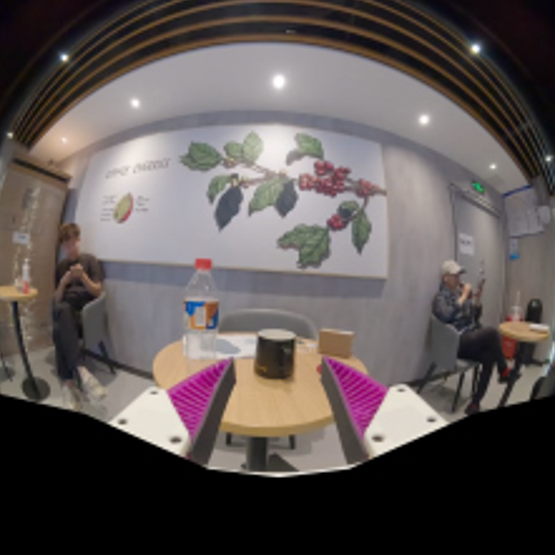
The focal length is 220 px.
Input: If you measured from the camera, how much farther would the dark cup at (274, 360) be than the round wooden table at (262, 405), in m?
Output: 0.11
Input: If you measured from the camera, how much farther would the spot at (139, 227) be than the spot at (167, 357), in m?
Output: 1.01
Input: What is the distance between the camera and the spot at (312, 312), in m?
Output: 1.56
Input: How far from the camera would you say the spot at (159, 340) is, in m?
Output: 1.55
